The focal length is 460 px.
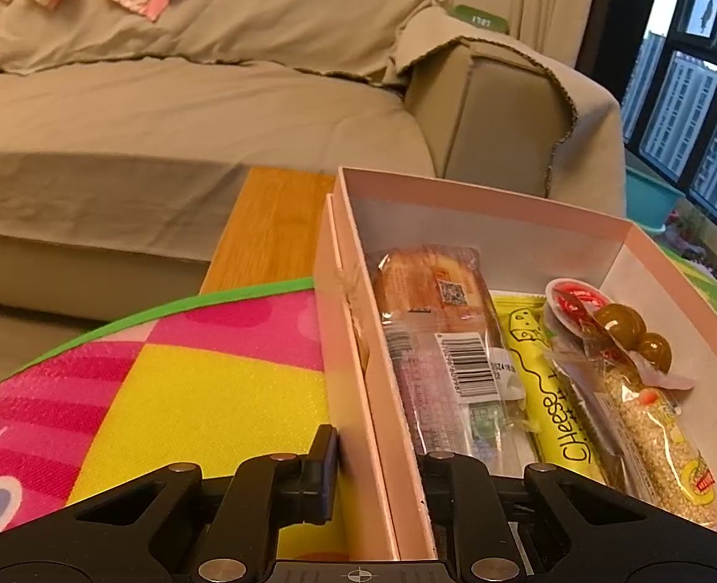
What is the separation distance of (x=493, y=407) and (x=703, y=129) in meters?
3.058

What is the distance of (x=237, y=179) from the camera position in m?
0.628

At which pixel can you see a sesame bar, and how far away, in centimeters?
(660, 440), 15.5 centimeters

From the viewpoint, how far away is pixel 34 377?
0.173 meters

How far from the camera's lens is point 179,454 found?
0.500ft

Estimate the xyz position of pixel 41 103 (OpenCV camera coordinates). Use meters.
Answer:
(-0.606, -0.376, 0.687)

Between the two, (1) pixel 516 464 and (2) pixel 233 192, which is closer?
(1) pixel 516 464

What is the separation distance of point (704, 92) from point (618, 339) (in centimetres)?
308.6

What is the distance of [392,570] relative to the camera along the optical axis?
57 millimetres

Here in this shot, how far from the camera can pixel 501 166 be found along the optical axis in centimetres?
64.4

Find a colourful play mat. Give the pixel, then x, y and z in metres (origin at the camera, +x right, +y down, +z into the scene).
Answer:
[208,391], at (-0.060, 0.040, 0.177)

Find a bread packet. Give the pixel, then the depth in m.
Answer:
(431, 285), 0.206 m

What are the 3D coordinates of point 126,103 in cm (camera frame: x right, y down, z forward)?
(-40.2, -33.6, 69.3)

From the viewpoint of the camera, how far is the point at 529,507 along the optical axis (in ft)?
0.263

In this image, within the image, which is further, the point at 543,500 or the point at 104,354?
the point at 104,354

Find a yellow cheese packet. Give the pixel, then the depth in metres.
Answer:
[543, 386], 0.179 metres

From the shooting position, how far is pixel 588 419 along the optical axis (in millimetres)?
163

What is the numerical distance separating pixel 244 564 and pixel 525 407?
13.8 centimetres

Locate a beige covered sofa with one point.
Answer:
(140,119)

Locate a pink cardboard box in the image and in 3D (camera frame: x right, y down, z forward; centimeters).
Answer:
[486,205], at (6.6, -4.5, 23.0)

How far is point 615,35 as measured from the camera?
82.7 cm

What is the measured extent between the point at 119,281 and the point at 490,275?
666 mm

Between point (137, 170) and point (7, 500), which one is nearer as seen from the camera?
point (7, 500)
